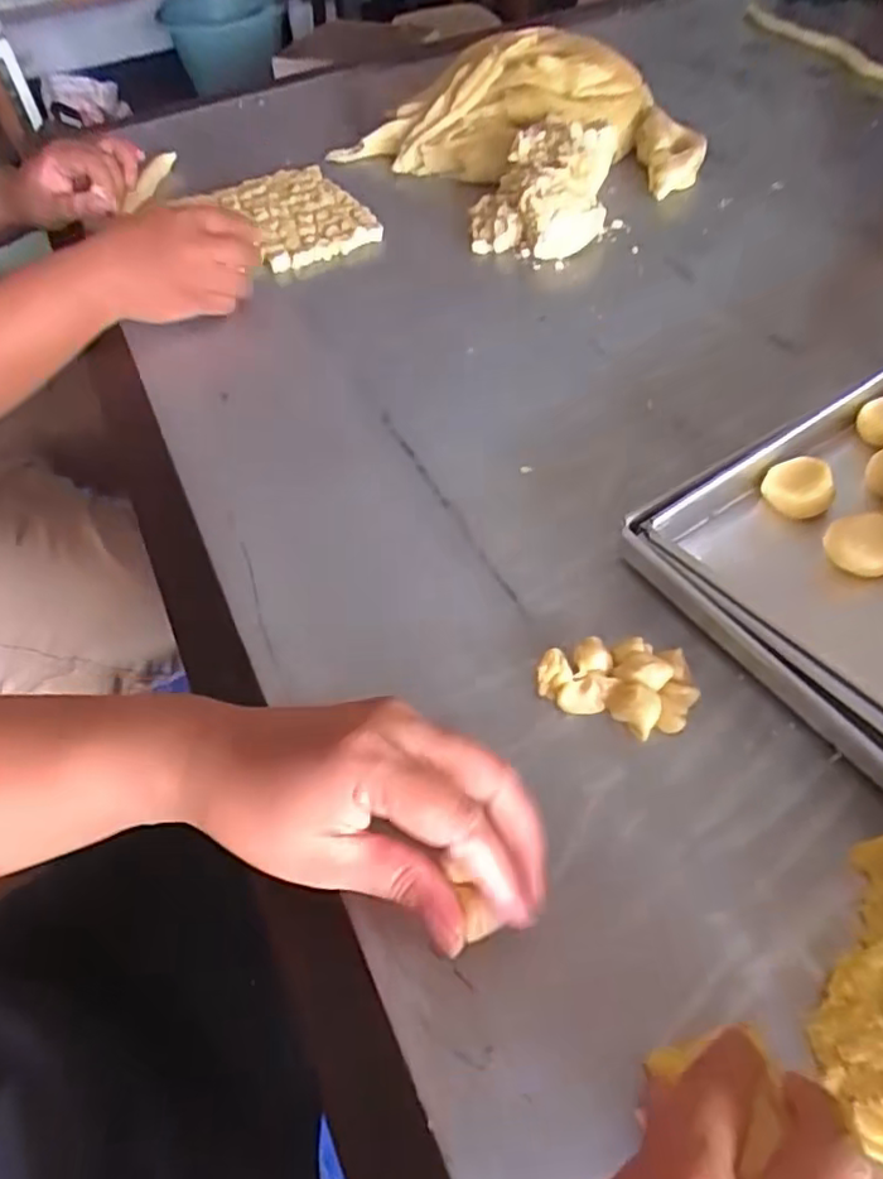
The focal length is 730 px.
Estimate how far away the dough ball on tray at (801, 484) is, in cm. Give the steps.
Opposite edges: (760, 488), (834, 488)
Actual span: about 4.6 cm
Span in pixels = 834 - 760 = 74 px
Depth = focal length * actual span / span in pixels = 730 * 4.6 / 74 = 45.4 cm
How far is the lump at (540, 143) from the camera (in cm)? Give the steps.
Opposite edges: (328, 160), (706, 141)
Actual span: about 40.8 cm
Span in pixels = sqrt((706 - 328)^2 + (160 - 141)^2) = 378 px
Depth = focal length * actual span / span in pixels = 730 * 40.8 / 378 = 78.8 cm
